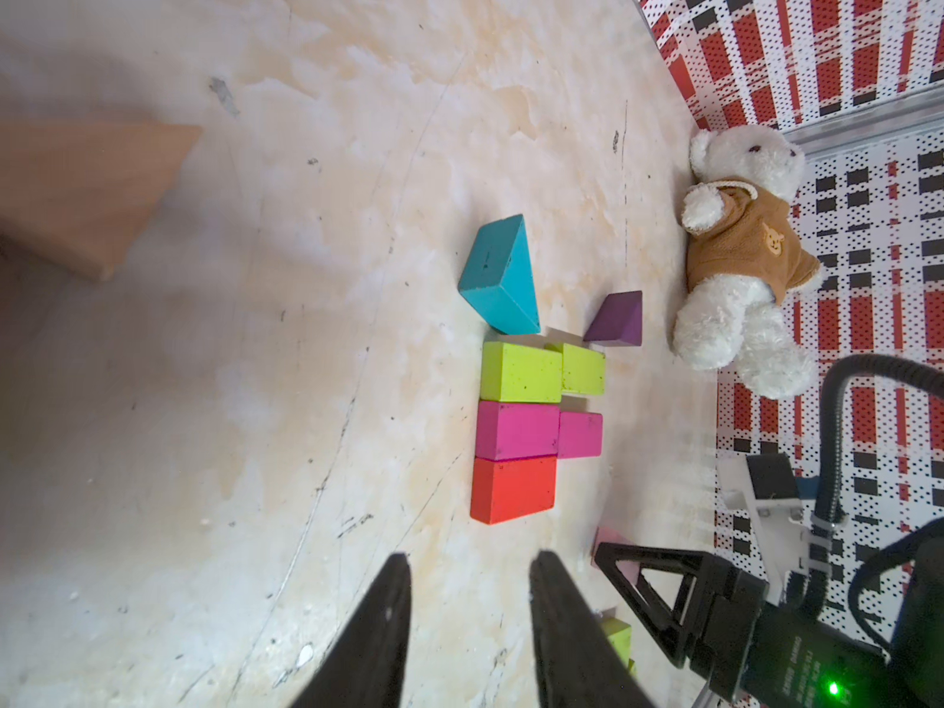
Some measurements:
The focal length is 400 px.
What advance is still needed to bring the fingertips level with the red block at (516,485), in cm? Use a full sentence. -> Along where the gripper points, the separation between its tips and the red block at (516,485) is 10.0 centimetres.
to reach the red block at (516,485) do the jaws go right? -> yes
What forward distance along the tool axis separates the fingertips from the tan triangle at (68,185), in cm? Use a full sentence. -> Measured along the approach axis, the fingertips are short of the tan triangle at (68,185) by 2.6 centimetres.
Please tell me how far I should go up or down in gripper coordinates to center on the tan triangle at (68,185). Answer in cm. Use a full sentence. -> The gripper's vertical error to the tan triangle at (68,185), expressed in its own frame, is 7.9 centimetres up.
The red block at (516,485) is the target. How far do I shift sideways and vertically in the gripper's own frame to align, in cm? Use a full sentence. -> The sideways and vertical offset from the gripper's axis to the red block at (516,485) is 2.6 centimetres right and 7.1 centimetres down.
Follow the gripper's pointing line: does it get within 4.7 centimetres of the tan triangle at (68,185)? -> no
